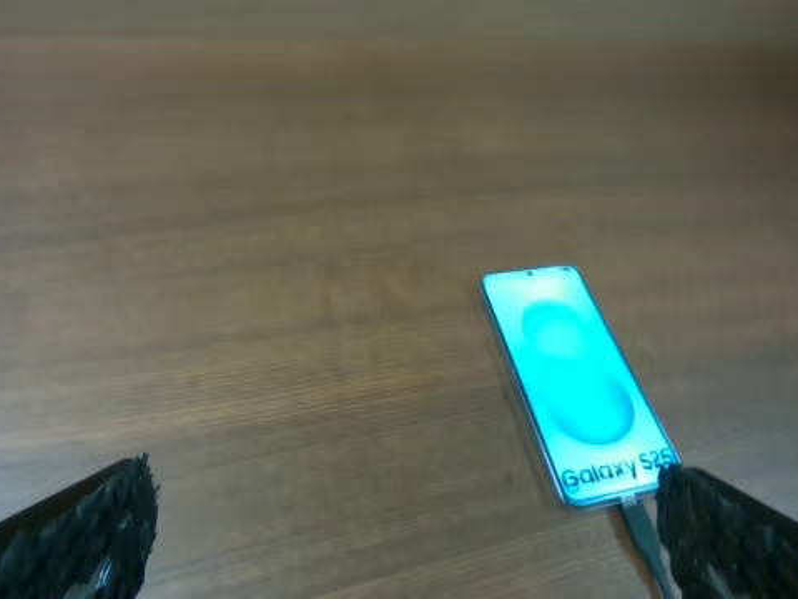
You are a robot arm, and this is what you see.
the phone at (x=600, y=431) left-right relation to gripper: right
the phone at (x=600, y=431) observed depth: 285 millimeters
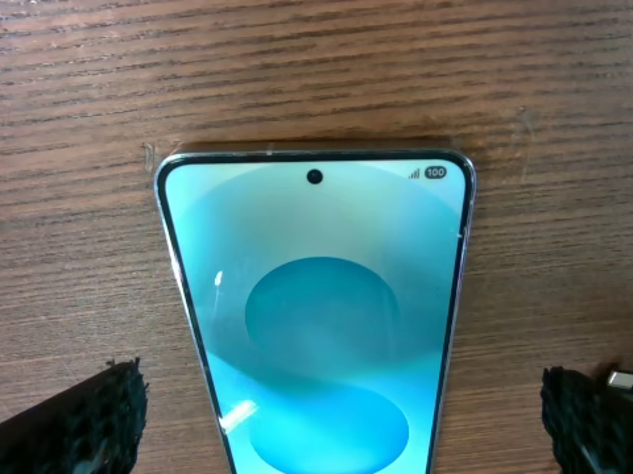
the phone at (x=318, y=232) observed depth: 100 millimeters
